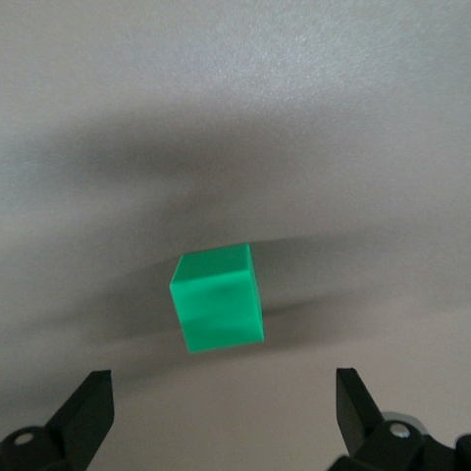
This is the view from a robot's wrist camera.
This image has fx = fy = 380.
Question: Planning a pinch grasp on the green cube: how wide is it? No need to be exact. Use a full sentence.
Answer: The green cube has a width of 3cm.

